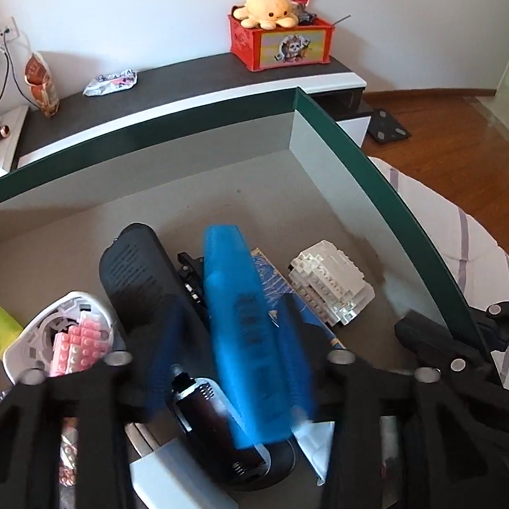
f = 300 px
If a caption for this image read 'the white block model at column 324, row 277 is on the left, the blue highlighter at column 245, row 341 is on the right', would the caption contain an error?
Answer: yes
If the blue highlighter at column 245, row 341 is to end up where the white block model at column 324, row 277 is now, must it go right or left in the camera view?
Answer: right
